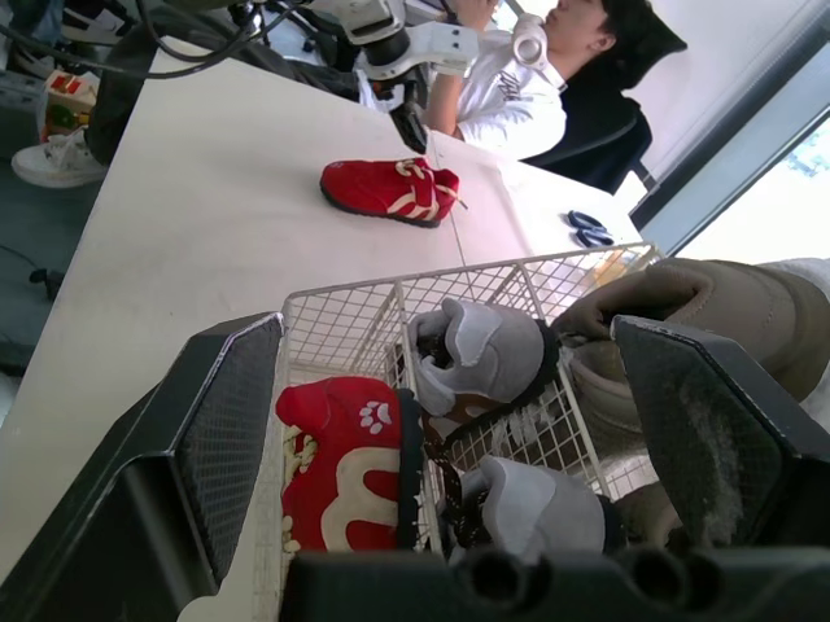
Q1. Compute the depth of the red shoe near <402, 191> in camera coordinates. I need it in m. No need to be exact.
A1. Approximately 0.59 m.

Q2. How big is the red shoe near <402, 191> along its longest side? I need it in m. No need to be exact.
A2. Approximately 0.16 m.

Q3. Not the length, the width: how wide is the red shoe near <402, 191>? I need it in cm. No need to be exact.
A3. Approximately 6 cm.

